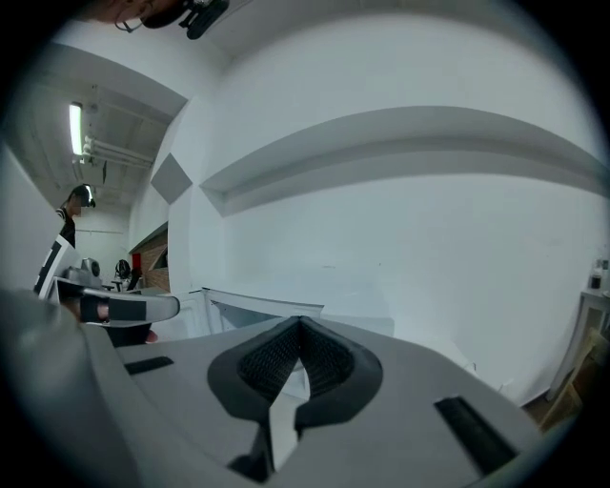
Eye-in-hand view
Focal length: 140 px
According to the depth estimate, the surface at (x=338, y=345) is 65 mm from the camera.
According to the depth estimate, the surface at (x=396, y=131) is 368 mm from the camera.
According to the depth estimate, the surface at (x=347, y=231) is 486 mm from the camera.
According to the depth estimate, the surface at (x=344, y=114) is 330 mm from the camera.
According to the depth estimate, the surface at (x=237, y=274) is 689 mm from the camera.
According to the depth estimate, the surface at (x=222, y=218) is 749 mm from the camera.
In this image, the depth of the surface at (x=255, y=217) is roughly 652 mm.
